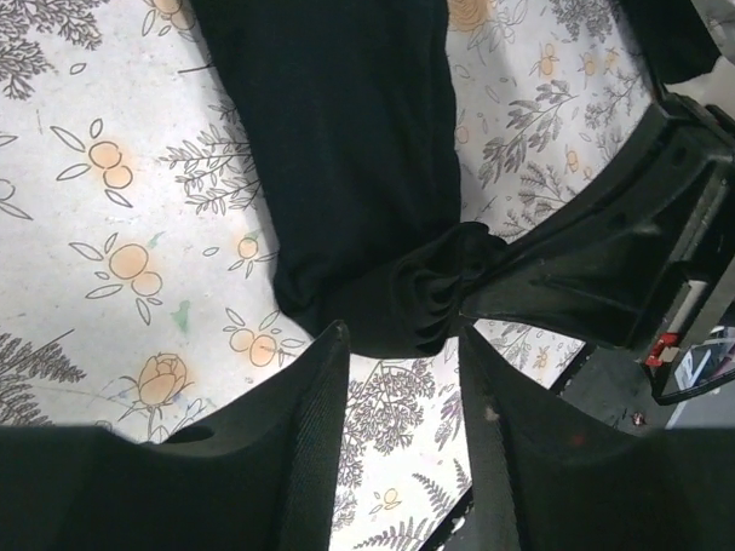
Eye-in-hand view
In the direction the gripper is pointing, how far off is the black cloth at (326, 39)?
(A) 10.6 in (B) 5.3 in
(B) 5.3 in
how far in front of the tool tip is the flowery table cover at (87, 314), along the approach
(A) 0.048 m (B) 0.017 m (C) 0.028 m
(B) 0.017 m
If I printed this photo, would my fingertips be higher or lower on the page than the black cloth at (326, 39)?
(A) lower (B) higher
(A) lower
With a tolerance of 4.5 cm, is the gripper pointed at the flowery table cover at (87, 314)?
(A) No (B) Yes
(A) No
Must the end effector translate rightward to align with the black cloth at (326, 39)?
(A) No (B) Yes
(A) No
